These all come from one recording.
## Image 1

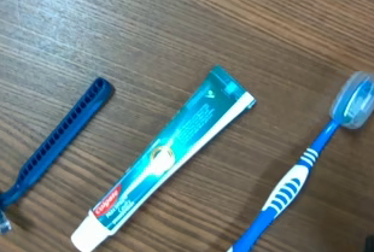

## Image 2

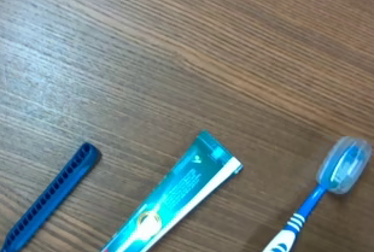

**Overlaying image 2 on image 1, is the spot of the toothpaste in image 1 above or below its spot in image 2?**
above

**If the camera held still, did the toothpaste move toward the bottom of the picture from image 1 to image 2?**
yes

